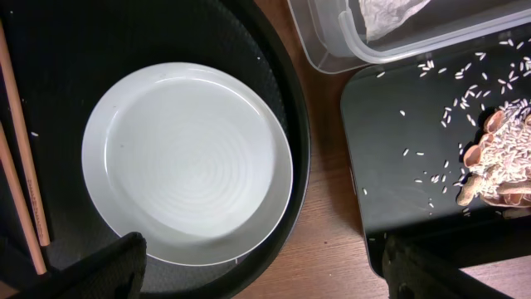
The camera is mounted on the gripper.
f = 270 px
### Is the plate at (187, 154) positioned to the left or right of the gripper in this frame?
left

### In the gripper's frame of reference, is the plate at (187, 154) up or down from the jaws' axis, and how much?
down by 4 centimeters

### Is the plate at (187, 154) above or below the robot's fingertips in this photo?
above

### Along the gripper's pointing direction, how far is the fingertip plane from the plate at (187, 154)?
15 centimeters

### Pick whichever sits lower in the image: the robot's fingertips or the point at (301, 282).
the point at (301, 282)

